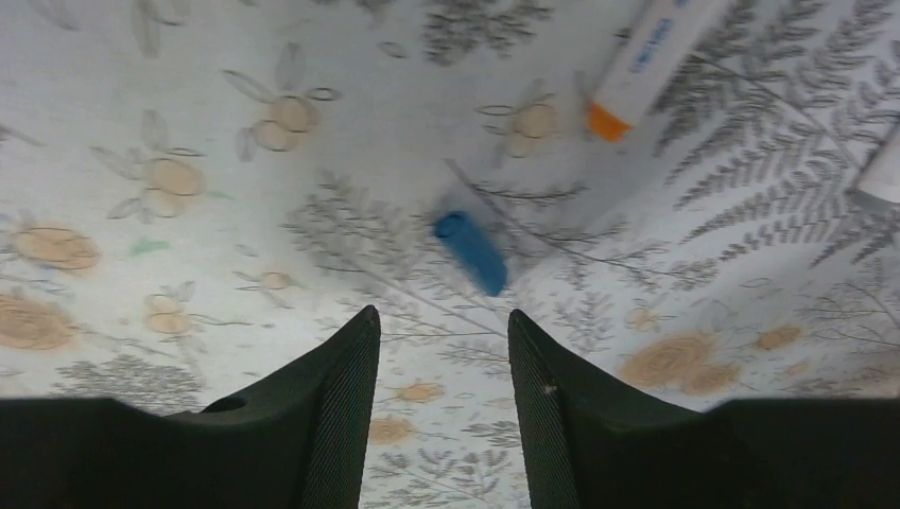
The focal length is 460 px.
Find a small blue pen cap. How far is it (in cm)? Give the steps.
Location: (457, 230)
Edges: (461, 263), (488, 240)
Span in the image = √((488 - 461)² + (263 - 240)²) = 35 px
Actual span ≈ 1.1 cm
Depth = focal length × actual span / span in the image = 460 × 1.1 / 35 = 14.5 cm
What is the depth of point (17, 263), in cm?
12.7
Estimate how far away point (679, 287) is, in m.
0.179
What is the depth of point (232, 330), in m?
0.159
